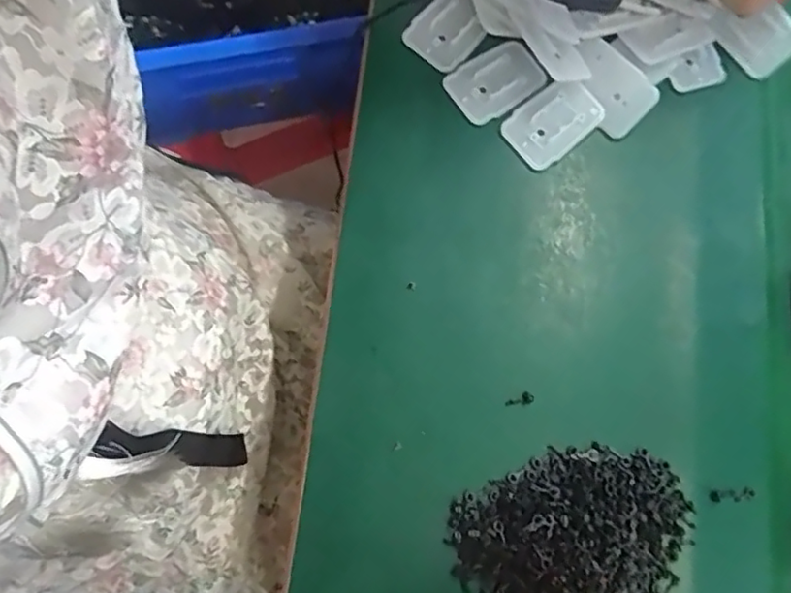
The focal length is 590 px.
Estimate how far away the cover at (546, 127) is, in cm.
41.5
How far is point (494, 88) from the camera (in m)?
0.415
